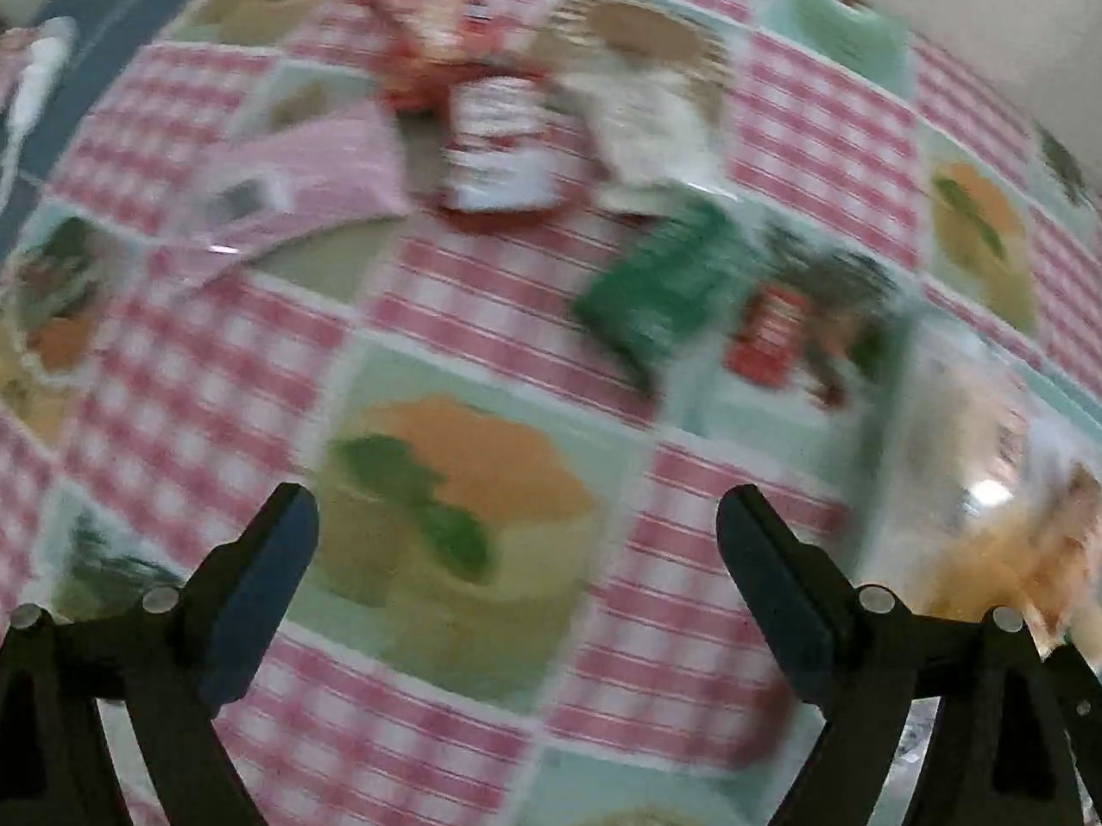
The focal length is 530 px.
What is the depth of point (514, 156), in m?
0.199
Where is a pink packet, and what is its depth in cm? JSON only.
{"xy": [336, 170], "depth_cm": 19.0}
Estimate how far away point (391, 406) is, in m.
0.195
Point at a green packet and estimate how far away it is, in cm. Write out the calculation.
Pixel: (681, 275)
Edge pixels: (633, 247), (706, 326)
Apparent span = √((706 - 633)² + (326 - 247)²) = 108 px
Real span ≈ 3.9 cm
Distance = focal length · real span / apparent span = 530 · 3.9 / 108 = 19.1 cm
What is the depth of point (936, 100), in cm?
24.2
